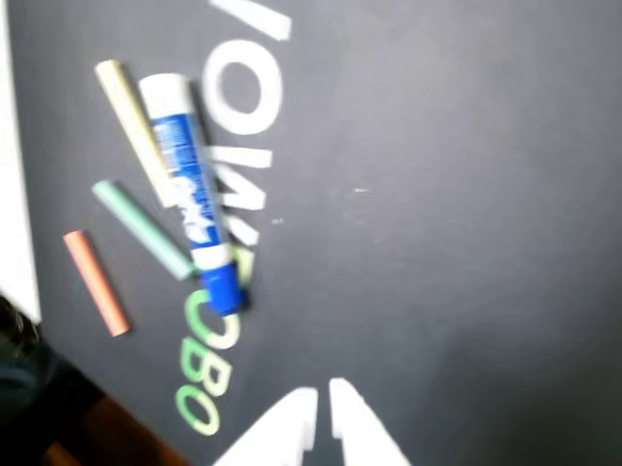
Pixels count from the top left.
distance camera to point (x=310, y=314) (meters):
0.17
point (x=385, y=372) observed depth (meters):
0.16
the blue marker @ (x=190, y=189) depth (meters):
0.16
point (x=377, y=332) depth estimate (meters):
0.16
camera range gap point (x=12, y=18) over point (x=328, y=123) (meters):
0.07
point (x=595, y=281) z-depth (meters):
0.11
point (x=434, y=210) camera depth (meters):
0.13
